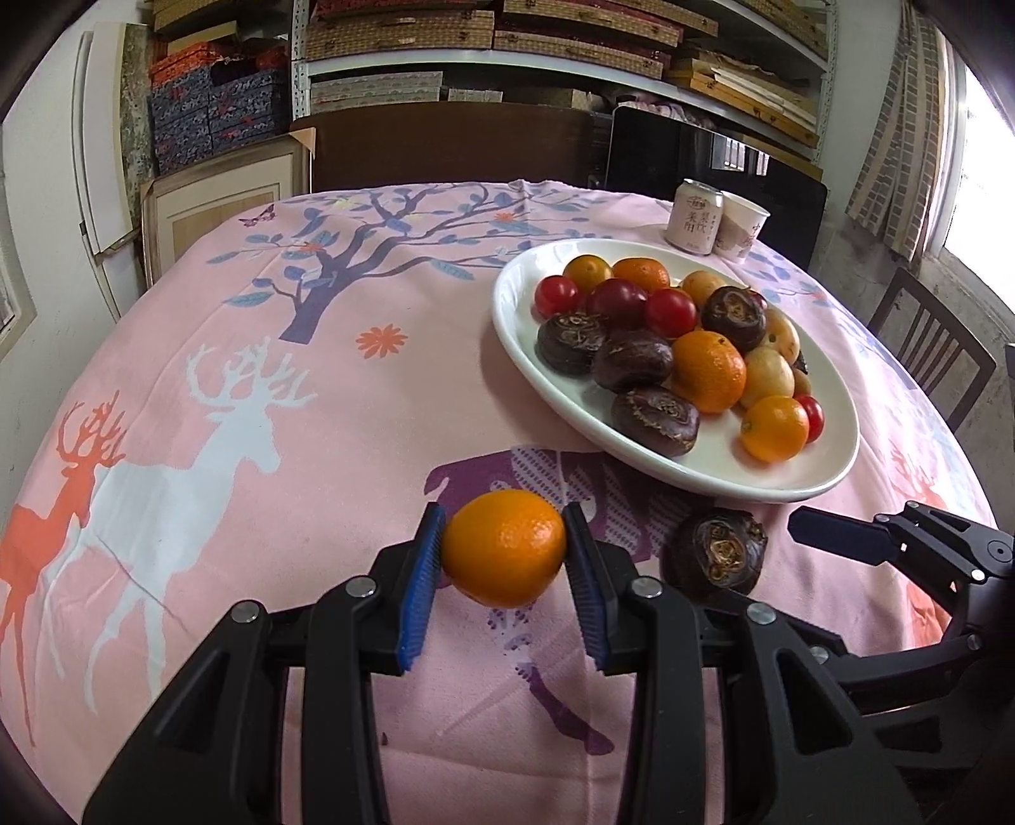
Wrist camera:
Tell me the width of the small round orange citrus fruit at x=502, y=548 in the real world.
3.3 cm
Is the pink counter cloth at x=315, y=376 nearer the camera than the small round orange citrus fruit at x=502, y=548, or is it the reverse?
The small round orange citrus fruit
